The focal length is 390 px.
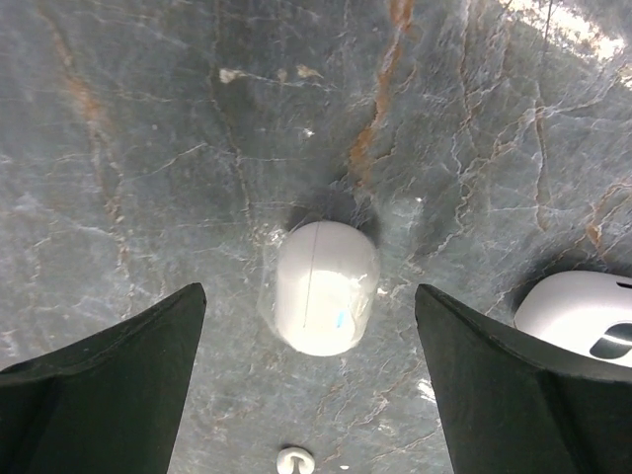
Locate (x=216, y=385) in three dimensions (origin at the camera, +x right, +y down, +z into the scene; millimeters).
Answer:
(-62, 94, 244)

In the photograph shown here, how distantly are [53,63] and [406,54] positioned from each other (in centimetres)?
11.5

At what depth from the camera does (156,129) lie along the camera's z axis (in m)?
0.138

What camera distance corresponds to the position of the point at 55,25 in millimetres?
120

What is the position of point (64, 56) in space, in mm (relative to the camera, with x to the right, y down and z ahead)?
(-82, -60, 126)

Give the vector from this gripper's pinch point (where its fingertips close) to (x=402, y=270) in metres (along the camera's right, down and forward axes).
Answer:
(0.039, -0.007, 0.012)

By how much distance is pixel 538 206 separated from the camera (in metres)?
0.133

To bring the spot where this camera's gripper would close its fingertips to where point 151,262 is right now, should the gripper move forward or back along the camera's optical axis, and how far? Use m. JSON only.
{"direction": "forward", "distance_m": 0.032}

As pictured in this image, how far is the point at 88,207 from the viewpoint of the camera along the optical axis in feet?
0.544

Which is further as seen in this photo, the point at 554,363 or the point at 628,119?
the point at 628,119

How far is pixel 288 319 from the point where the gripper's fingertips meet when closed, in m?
0.014

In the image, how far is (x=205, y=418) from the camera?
0.275 m

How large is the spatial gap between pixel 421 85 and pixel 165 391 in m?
0.116

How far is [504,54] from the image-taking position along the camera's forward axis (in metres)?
0.106

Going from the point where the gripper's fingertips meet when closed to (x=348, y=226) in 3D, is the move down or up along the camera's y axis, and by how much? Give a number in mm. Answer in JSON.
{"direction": "up", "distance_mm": 25}

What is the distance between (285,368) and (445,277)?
0.359 ft

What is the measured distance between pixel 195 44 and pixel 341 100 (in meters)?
0.048

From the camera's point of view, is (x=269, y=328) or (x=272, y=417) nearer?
(x=269, y=328)

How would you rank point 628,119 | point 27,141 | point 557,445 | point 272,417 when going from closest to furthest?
1. point 557,445
2. point 628,119
3. point 27,141
4. point 272,417

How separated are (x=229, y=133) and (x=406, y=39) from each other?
0.065 meters

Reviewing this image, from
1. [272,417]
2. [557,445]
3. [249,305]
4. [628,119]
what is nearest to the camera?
[557,445]

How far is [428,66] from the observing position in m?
0.111

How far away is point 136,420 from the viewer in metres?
0.091

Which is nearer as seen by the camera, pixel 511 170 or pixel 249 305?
pixel 511 170

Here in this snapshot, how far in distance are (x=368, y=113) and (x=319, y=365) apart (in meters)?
0.143

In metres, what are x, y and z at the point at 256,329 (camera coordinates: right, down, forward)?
(-0.030, 0.048, 0.201)

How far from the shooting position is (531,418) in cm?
7.0
